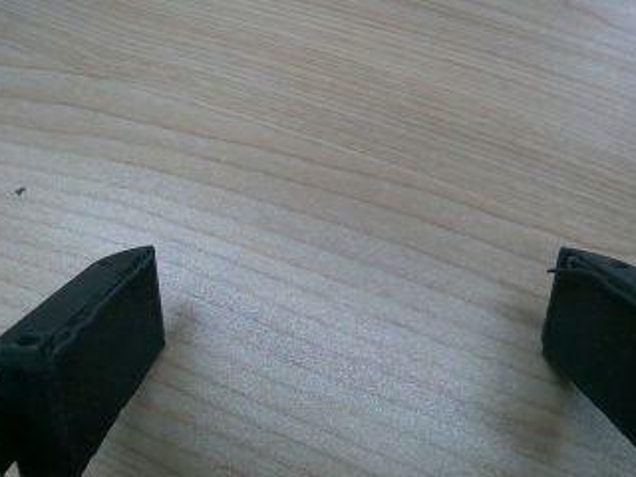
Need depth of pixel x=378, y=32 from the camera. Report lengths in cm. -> Approximately 14.6 centimetres
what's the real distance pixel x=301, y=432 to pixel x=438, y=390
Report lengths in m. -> Approximately 0.031 metres
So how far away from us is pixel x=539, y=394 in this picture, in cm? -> Approximately 9.3 centimetres
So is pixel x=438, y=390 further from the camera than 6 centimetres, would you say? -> Yep
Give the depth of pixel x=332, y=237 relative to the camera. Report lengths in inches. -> Approximately 4.3 inches
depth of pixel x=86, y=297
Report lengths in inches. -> Approximately 2.6 inches
